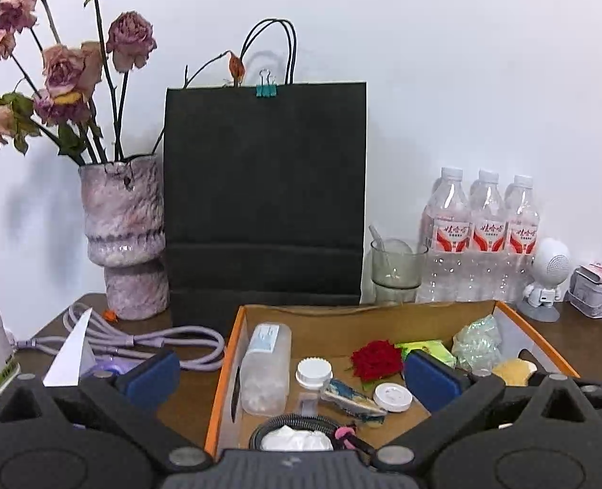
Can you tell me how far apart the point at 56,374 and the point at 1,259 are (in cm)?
63.9

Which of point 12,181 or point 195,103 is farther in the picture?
point 12,181

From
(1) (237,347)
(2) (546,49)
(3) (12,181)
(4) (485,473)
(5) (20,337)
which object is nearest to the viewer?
(4) (485,473)

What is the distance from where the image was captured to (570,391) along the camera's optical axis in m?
0.069

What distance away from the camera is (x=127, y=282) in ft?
1.539

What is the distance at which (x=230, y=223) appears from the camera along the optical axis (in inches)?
16.84

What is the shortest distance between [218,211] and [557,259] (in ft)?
1.672

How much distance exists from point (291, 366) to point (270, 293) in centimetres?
10.1

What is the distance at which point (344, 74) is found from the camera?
0.470 m

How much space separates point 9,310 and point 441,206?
94.9cm

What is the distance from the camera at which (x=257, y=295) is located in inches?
17.69

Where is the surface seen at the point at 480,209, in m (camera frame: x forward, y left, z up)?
(0.482, -0.268, 0.055)

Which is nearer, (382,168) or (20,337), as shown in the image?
(382,168)

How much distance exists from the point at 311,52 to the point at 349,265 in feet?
1.016

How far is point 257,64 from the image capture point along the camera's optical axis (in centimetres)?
47.2

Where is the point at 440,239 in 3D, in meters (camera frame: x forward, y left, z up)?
(0.477, -0.197, 0.009)

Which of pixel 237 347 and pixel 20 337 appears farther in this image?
pixel 20 337

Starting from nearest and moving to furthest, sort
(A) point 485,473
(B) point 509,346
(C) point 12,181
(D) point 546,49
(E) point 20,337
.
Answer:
(A) point 485,473 < (B) point 509,346 < (D) point 546,49 < (C) point 12,181 < (E) point 20,337

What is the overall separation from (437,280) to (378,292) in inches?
3.65

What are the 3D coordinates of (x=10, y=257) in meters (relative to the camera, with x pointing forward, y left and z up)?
(0.598, 0.646, -0.017)

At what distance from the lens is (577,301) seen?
50.9 centimetres

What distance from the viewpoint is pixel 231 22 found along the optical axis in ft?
1.484

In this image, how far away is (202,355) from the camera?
0.409m
